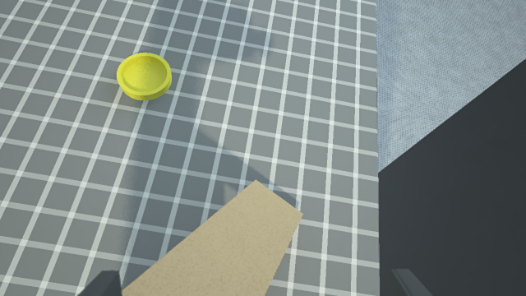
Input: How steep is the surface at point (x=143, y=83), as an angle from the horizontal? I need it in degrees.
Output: 0
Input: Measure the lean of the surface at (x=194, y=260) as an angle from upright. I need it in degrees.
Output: 42
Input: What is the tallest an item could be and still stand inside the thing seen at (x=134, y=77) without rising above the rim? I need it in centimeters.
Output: 0.9
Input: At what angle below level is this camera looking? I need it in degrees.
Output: 64
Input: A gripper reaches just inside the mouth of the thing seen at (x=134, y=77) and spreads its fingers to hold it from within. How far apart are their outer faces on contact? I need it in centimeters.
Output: 5.1
